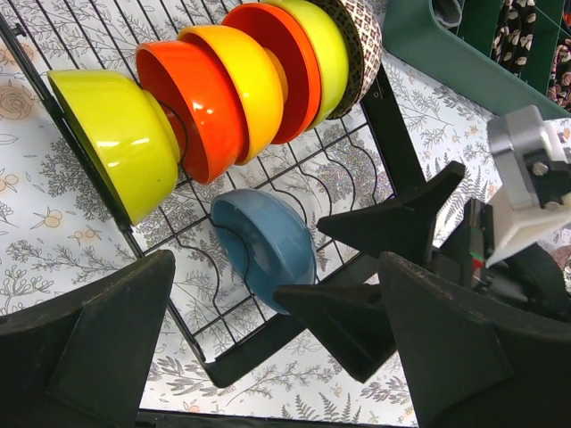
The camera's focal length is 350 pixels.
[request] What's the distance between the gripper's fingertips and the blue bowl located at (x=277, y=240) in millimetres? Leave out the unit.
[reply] 103
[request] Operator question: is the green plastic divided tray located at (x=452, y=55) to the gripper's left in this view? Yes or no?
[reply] no
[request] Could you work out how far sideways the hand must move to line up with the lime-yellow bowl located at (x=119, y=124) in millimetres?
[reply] 93 to the left
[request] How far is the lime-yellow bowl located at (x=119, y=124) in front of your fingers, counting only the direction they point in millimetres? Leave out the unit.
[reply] 91
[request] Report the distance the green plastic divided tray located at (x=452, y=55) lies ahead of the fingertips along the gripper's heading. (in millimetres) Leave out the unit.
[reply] 311
